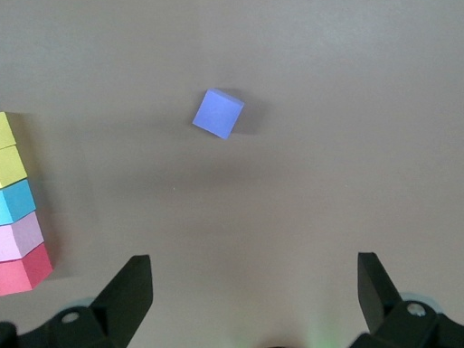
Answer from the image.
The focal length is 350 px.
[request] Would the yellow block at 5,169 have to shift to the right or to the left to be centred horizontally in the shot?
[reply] Right
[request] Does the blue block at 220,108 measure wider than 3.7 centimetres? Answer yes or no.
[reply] Yes
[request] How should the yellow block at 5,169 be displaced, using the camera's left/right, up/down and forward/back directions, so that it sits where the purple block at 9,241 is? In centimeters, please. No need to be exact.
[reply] Right: 1 centimetre, down: 12 centimetres and forward: 0 centimetres
